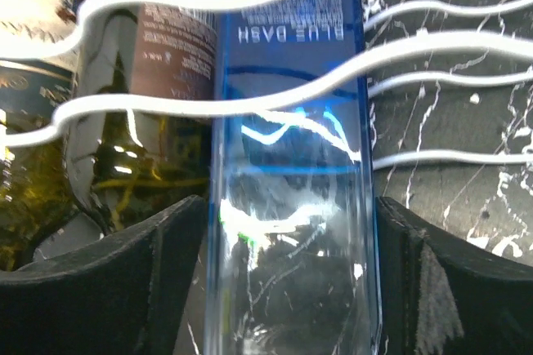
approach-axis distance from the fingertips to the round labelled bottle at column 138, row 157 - 24 millimetres
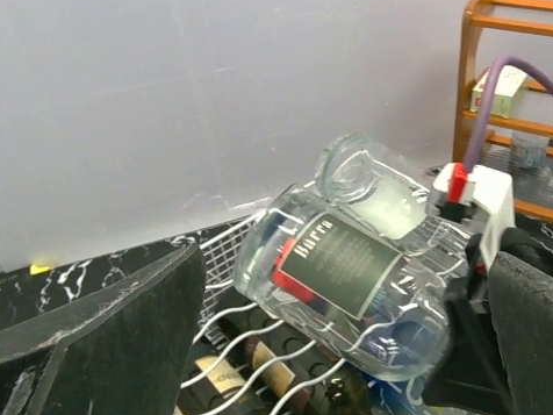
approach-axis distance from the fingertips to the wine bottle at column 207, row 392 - 81 millimetres
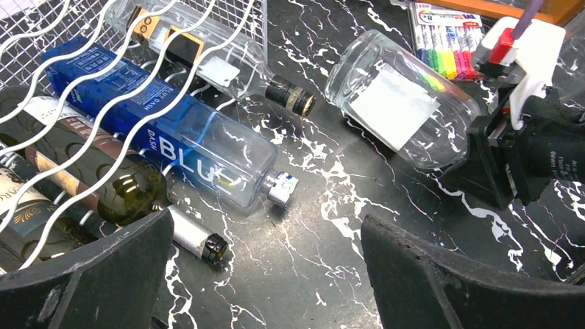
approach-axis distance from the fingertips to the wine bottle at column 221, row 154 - 139 millimetres
